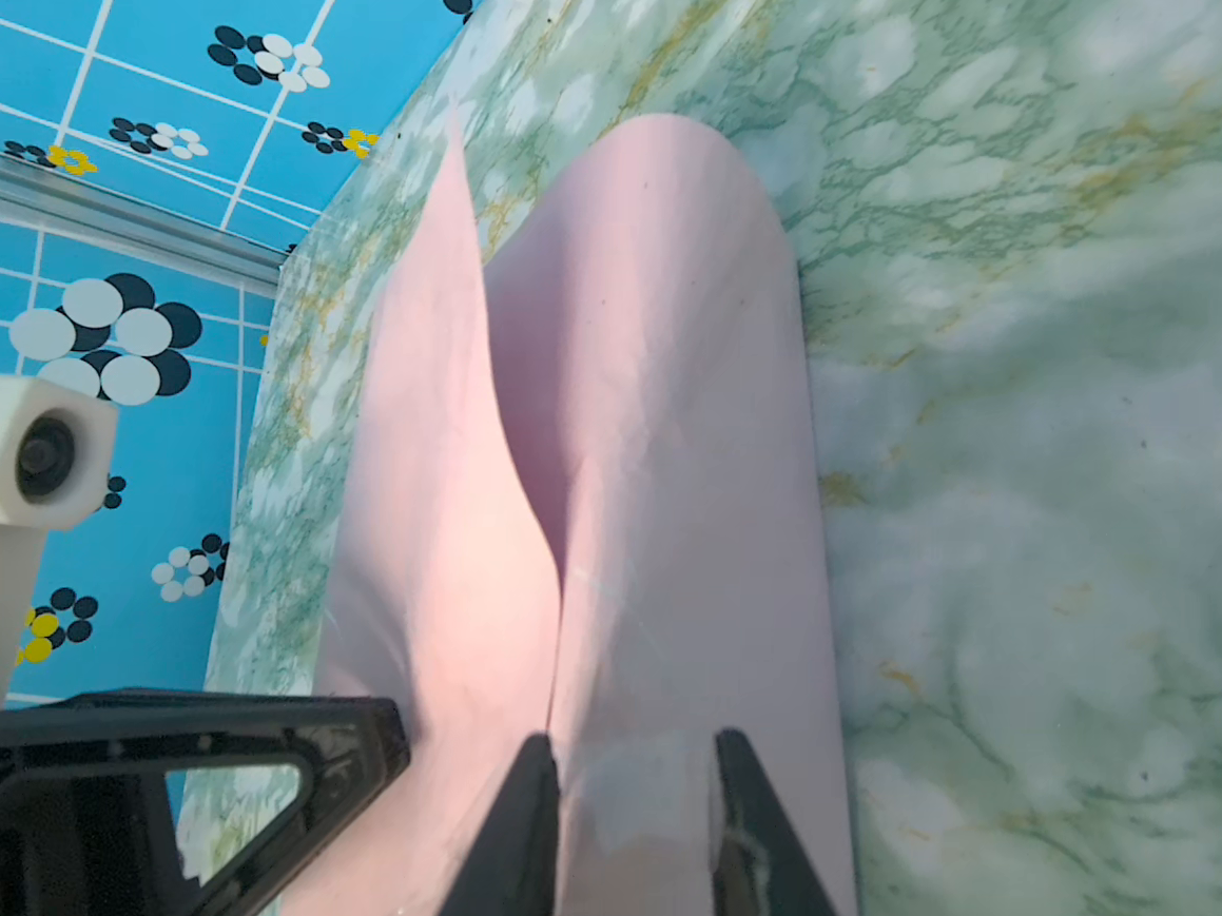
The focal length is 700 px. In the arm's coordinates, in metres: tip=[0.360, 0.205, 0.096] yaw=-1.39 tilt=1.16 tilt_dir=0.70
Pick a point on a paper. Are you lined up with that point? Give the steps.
Paper: pixel (654, 408)
Where the gripper would land if lowered vertically: (931, 752)
Gap right in the picture ≈ -0.004 m
Gap up in the picture ≈ 0.053 m
Picture right, in the arm's axes = (cos(yaw), sin(yaw)) = (cos(-1.39), sin(-1.39)) = (0.180, -0.984)
Picture up, in the arm's axes = (-sin(yaw), cos(yaw)) = (0.984, 0.180)
Move = gap right * picture right + gap up * picture up = -0.004 * (0.180, -0.984) + 0.053 * (0.984, 0.180) = (0.051, 0.013) m
Target = tip + move = (0.360, 0.205) + (0.051, 0.013) = (0.411, 0.218) m
Distance to move = sqrt(0.051^2 + 0.013^2) = 0.053 m
Lined up (within 0.02 m)? 0.053 >= 0.02, so no
